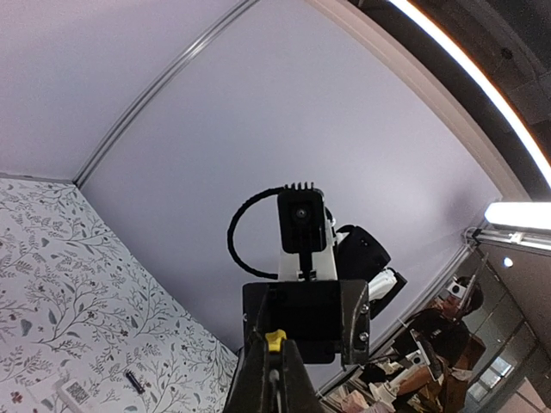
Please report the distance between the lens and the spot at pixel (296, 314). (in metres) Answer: about 0.221 meters
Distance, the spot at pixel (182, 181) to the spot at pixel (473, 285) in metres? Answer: about 0.908 meters
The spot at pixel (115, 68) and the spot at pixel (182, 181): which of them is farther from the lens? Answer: the spot at pixel (182, 181)
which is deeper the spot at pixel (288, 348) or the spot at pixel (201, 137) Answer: the spot at pixel (201, 137)
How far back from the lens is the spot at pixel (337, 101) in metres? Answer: about 0.797 meters
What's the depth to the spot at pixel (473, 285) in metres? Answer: about 0.708 meters
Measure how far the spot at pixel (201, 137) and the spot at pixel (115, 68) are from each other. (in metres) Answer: about 0.312 meters
